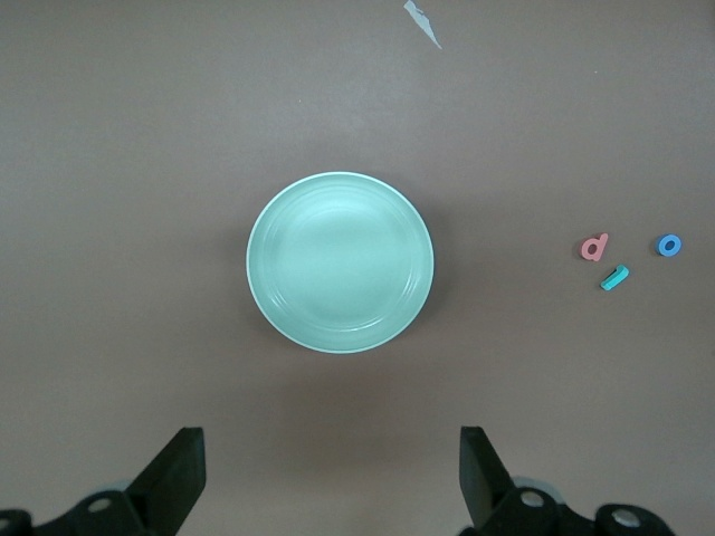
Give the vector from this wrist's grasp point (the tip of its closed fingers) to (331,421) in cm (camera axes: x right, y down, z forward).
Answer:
(-2.6, 12.1, 36.8)

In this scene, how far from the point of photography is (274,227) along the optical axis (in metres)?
0.460

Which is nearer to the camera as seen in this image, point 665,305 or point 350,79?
point 350,79

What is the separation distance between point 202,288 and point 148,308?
0.225 feet

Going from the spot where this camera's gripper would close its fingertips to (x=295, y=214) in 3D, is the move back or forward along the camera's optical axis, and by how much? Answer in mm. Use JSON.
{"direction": "forward", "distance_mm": 297}

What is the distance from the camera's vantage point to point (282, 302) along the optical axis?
1.577 ft

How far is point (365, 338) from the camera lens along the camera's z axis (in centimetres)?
48.6

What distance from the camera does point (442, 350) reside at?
0.512 m

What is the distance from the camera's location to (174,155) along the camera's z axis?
44.8 cm

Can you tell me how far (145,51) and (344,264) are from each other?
29.0 centimetres

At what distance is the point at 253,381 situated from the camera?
516 mm

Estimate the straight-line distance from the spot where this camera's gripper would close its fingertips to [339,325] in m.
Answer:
0.329

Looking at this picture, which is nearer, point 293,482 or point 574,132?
point 574,132

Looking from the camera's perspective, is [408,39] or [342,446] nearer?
[408,39]

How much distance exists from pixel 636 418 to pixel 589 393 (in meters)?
0.075

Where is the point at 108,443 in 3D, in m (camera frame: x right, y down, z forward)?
(-0.314, 0.213, 0.534)

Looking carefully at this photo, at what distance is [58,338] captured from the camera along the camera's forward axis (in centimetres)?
49.7

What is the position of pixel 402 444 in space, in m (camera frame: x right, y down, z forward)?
(0.053, 0.217, 0.544)

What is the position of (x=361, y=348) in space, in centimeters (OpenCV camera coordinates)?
(0.1, 8.4, 48.1)

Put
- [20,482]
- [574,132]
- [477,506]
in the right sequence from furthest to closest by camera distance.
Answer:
1. [20,482]
2. [574,132]
3. [477,506]

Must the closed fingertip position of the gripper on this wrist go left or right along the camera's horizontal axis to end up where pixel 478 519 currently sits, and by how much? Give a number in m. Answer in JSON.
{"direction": "right", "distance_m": 0.045}

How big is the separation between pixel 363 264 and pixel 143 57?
30.3 centimetres

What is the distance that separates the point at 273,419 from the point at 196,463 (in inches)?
16.01

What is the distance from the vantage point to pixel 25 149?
443mm

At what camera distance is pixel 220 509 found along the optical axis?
0.564m

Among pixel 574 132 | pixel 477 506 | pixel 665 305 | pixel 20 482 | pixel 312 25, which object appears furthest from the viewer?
pixel 20 482

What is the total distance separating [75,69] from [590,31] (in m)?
0.513
